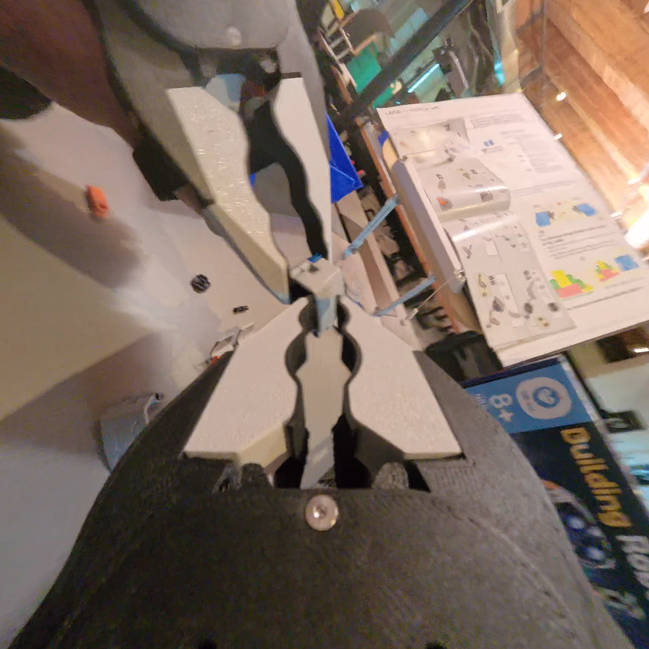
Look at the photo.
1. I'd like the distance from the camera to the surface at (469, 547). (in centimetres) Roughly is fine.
5 centimetres
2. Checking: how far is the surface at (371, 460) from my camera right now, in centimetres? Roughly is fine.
7 centimetres
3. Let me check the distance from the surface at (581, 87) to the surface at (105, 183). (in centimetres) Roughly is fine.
671 centimetres
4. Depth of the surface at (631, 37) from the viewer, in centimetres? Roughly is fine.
321 centimetres
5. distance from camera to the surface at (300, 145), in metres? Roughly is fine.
0.14 metres
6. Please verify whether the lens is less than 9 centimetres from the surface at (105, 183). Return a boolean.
false
